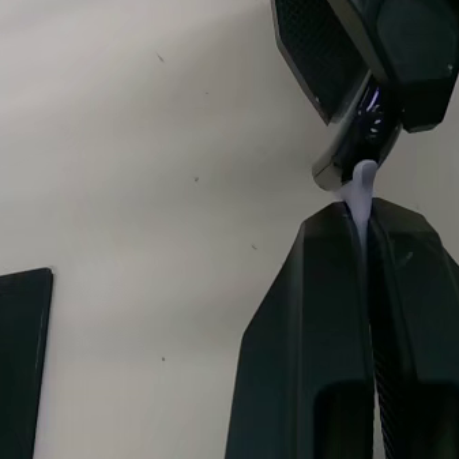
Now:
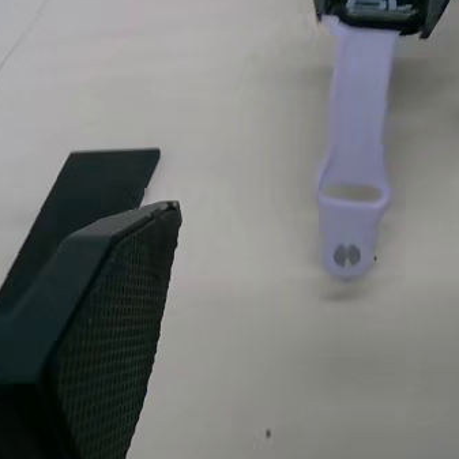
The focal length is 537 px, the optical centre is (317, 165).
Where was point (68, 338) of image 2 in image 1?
on the gripper
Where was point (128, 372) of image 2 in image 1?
on the gripper
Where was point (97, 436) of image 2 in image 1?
on the gripper
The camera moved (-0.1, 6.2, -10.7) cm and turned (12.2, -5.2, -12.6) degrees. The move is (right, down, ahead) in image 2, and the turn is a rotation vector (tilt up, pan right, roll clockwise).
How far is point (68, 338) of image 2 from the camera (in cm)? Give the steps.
Same point in image 1: it moves with the camera, so can't triangulate
Depth: about 5.9 cm
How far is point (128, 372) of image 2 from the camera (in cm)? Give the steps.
Same point in image 1: it moves with the camera, so can't triangulate
Depth: about 7.5 cm
